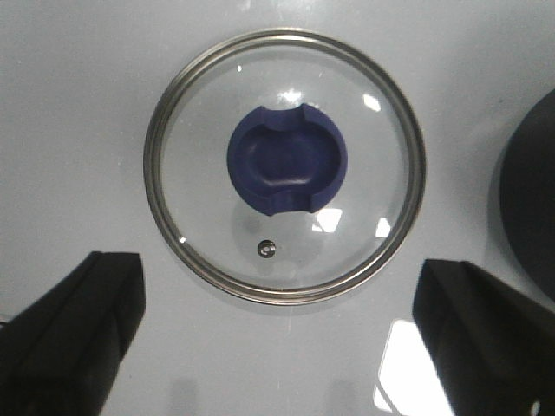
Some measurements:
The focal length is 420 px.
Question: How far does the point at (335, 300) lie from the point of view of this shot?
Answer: Approximately 26.8 cm.

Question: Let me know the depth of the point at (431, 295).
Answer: Approximately 9.5 cm.

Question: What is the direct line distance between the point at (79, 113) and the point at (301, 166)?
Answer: Approximately 15.0 cm.

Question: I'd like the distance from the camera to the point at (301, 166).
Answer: Approximately 22.1 cm.

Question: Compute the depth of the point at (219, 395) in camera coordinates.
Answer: Approximately 26.5 cm.

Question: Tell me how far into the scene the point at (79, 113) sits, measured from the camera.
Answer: Approximately 27.0 cm.

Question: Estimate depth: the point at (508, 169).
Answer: Approximately 26.3 cm.

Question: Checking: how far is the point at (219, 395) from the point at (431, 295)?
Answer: Approximately 21.2 cm.

